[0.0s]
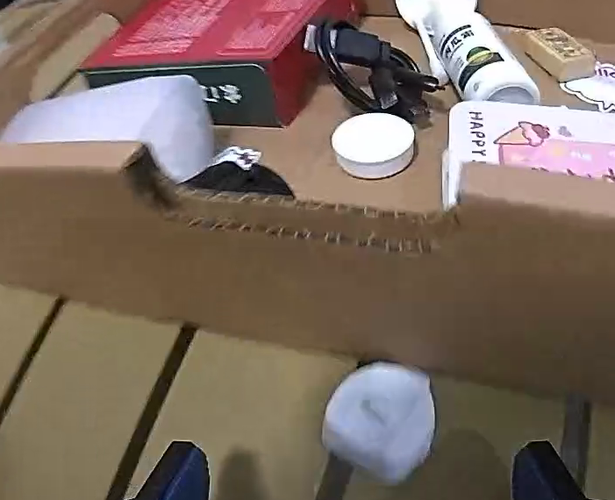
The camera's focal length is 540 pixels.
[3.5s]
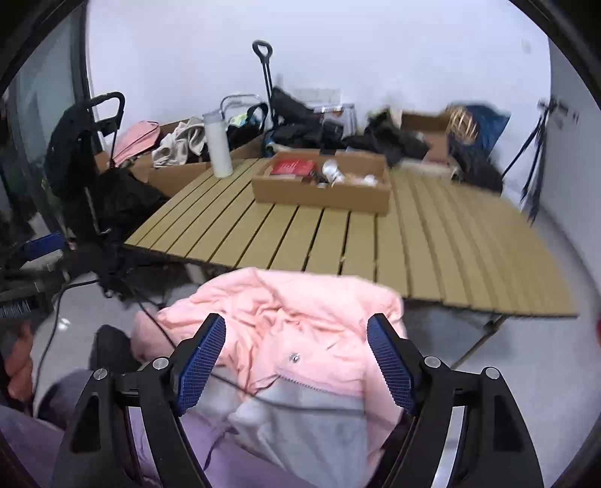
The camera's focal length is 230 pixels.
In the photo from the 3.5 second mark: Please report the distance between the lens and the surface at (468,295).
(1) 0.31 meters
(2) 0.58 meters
(1)
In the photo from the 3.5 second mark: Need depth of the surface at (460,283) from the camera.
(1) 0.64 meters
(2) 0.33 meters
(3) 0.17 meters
(2)
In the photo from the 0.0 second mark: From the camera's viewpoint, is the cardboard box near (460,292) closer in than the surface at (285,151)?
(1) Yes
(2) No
(1)
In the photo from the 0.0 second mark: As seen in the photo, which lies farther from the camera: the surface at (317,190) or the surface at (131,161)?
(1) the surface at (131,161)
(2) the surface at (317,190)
(2)
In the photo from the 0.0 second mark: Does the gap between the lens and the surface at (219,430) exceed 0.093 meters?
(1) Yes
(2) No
(1)
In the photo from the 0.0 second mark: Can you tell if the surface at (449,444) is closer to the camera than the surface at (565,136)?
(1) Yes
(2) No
(1)
